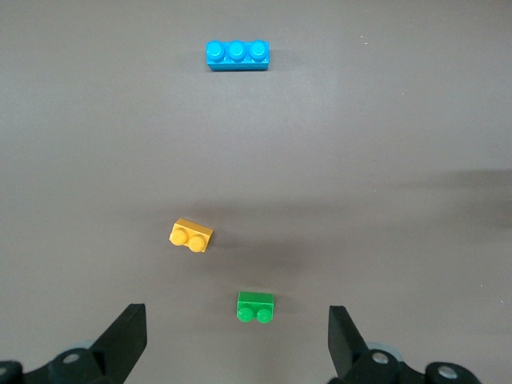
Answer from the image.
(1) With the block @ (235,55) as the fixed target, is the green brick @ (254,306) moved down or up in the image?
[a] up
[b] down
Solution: [a] up
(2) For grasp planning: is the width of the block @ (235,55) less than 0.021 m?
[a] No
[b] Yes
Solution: [a] No
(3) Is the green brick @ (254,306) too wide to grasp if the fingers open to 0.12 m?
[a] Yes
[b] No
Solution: [b] No
